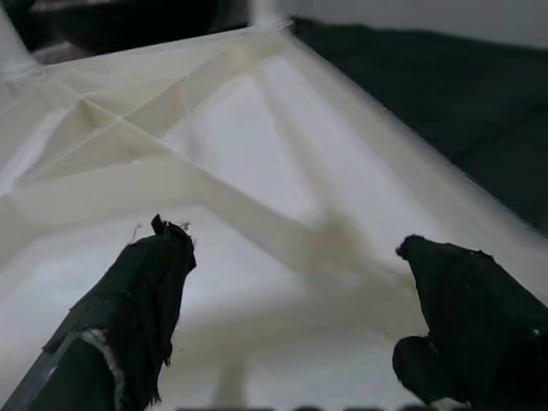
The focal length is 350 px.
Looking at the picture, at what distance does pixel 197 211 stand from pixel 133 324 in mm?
123

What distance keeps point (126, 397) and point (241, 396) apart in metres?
0.07

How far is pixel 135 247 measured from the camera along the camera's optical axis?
0.08m

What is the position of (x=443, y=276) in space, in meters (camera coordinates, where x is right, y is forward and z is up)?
(0.039, 0.083, -0.017)

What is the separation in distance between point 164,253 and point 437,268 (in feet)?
0.22

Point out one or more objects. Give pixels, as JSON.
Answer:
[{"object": "ribbed underside", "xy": [258, 145]}]

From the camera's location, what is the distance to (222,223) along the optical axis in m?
0.18

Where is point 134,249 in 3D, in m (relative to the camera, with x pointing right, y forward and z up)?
(-0.033, 0.081, -0.011)

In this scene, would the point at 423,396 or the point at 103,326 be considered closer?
the point at 103,326

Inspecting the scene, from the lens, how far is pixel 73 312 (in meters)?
0.06

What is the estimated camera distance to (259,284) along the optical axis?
0.494 ft

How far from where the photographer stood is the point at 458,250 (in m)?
0.08

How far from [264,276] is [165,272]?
7.8 centimetres

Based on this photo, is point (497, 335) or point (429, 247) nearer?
point (497, 335)

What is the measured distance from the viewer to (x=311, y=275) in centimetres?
15.1

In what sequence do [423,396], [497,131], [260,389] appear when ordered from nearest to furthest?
[423,396] → [260,389] → [497,131]

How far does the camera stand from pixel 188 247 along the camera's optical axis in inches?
4.01

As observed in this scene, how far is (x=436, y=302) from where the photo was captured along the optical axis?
3.36 inches
